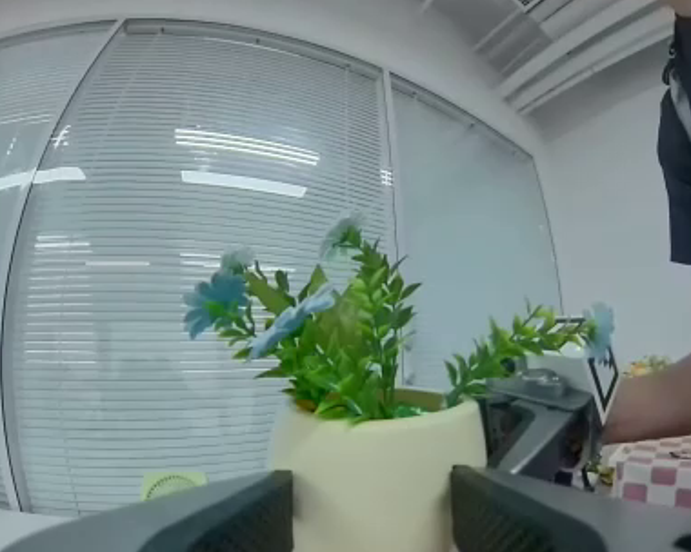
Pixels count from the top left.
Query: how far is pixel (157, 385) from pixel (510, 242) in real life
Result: approx. 130.1 centimeters
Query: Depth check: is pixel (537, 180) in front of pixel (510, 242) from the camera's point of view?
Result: nope
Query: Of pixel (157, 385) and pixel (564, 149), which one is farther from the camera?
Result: pixel (564, 149)
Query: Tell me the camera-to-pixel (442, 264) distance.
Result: approx. 87.5 centimeters
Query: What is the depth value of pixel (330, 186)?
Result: approx. 81.7 centimeters
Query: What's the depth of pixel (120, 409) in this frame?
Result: approx. 48.4 centimeters
